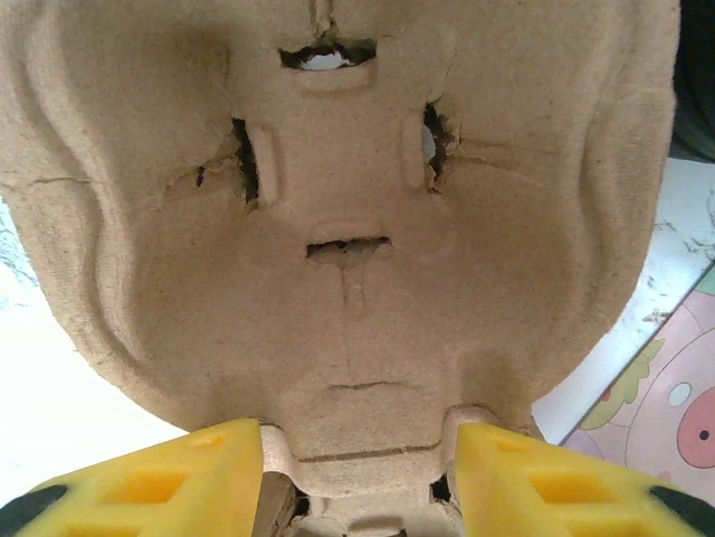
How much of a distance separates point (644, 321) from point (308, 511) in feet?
0.454

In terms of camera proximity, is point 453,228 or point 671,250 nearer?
point 453,228

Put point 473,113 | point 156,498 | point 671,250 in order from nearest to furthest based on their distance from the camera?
1. point 156,498
2. point 473,113
3. point 671,250

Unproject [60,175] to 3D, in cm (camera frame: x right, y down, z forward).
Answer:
(-4.6, -1.5, 6.8)

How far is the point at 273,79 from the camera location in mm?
101

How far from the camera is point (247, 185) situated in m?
0.109

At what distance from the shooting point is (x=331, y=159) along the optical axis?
0.360 feet

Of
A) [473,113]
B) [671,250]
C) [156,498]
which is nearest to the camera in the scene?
[156,498]

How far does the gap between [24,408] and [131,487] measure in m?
0.130

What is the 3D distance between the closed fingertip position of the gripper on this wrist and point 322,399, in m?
0.015

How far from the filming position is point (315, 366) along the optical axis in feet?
0.289

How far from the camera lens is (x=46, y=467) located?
0.173 meters

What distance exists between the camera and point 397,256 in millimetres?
115

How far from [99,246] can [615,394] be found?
0.178 metres

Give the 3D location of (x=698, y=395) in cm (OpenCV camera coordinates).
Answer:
(11.1, 4.0, 14.1)

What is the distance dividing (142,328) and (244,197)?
0.041 metres

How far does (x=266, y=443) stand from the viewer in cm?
9.1

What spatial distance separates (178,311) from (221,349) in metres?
0.012

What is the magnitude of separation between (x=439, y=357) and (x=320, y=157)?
56 millimetres

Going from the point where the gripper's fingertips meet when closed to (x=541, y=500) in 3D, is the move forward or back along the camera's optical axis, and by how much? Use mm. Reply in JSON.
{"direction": "back", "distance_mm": 32}

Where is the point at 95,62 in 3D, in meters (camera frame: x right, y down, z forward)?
(-0.042, -0.034, 0.070)

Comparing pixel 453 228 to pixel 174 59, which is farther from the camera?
pixel 453 228

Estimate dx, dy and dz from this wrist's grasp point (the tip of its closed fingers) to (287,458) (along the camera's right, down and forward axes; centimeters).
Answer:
(-1.5, 0.2, -0.3)

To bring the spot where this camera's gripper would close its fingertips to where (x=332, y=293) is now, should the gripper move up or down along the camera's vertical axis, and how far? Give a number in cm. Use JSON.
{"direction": "up", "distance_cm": 3.1}

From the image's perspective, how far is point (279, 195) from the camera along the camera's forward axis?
112mm

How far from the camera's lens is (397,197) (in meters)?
0.114

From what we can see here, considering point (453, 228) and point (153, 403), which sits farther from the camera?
point (453, 228)
